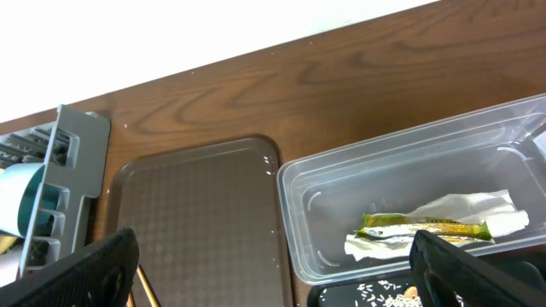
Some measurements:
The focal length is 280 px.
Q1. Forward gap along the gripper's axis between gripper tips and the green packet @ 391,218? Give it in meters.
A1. 0.201

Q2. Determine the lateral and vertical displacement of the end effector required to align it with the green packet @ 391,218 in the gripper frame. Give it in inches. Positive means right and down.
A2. [+5.7, +5.6]

